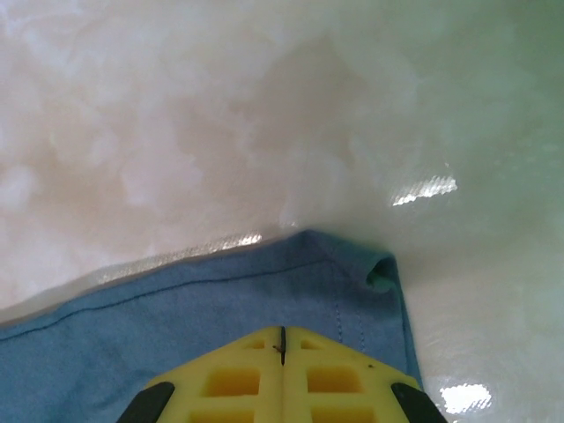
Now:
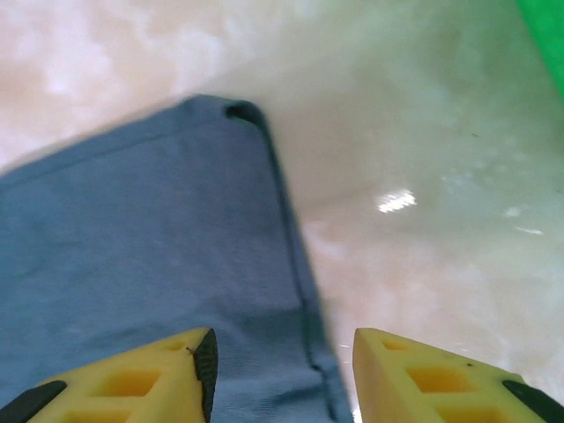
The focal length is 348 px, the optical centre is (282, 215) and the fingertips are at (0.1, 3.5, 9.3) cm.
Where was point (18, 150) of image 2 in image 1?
[89, 267]
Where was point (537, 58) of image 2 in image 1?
out of view
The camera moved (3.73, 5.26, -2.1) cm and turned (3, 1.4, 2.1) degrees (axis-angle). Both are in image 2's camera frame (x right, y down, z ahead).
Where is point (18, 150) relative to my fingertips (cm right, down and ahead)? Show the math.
Same point in image 1: (89, 267)
Lens distortion: small
Without the rotation = (89, 267) rotated by (-3, -1.4, -2.1) degrees = (78, 294)
Parallax in y = 294 - 150 = 144 px
Pixels from centre = 294 - 215 = 79 px
Depth = (focal length * move down - pixels from centre * move ahead) / parallax = (348 * 5.26 - 79 * (-2.1)) / 144 = (1830.48 - (-165.9)) / 144 = 1996.38 / 144 = 13.9 cm
Right of the camera: about -10.7 cm
Down from the camera: about -2.6 cm
From the fingertips = (right, down, depth) - fingertips = (-10.7, -2.6, 13.9) - (0.1, 3.5, 9.3) = (-10.8, -6.1, 4.6) cm
Between the fingers? no
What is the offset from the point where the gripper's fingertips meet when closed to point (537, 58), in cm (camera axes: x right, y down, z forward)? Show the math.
Same point in image 1: out of view, so can't triangulate
Depth: about 10.9 cm
Right of the camera = (x - centre x) * depth / focal length = (537 - 282) * 10.9 / 348 = 8.0 cm
Down from the camera = (y - centre y) * depth / focal length = (58 - 215) * 10.9 / 348 = -4.9 cm
From the fingertips = (right, down, depth) - fingertips = (8.0, -4.9, 10.9) - (0.1, 3.5, 9.3) = (7.9, -8.4, 1.6) cm
Between the fingers? no
